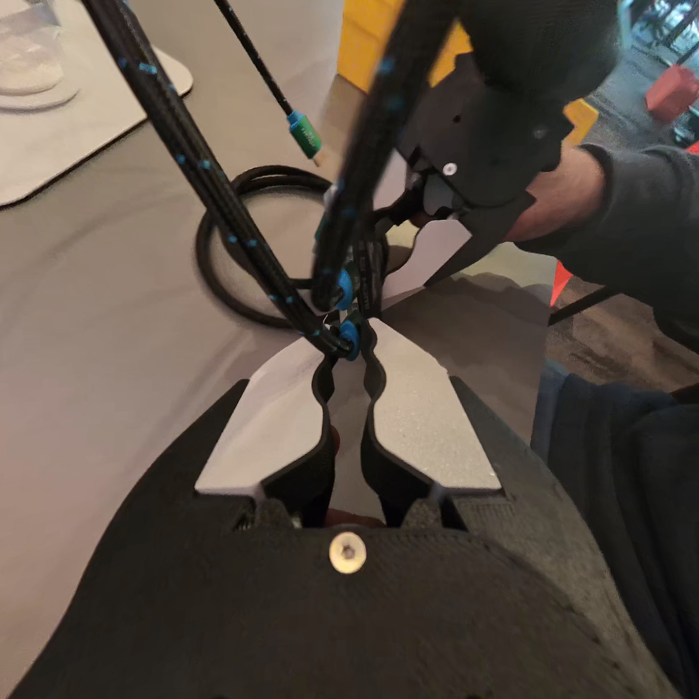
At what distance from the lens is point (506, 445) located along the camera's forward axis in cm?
7.1

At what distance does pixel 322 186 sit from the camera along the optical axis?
271 mm

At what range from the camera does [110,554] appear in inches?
2.06

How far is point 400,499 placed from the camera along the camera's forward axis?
0.070m

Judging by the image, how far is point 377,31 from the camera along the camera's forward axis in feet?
0.995

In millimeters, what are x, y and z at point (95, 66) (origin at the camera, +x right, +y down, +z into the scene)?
(-216, -241, 250)

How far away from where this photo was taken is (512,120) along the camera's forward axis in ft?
0.480

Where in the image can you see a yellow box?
[359,41]

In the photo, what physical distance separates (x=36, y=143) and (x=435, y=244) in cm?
28.9

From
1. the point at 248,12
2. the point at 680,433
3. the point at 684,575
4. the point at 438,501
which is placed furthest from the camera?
the point at 248,12

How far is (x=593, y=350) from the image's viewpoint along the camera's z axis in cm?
136.7

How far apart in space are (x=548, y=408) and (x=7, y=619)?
0.398 metres

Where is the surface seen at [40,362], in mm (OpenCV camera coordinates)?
(-174, 7, 166)

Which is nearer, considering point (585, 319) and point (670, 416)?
point (670, 416)

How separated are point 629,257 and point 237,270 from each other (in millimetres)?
306

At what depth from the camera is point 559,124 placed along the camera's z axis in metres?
0.142

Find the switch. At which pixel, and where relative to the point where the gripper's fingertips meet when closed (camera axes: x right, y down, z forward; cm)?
(365,280), offset (0.8, -2.6, 1.1)

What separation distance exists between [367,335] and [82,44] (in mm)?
377

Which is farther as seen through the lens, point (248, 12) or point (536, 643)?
point (248, 12)
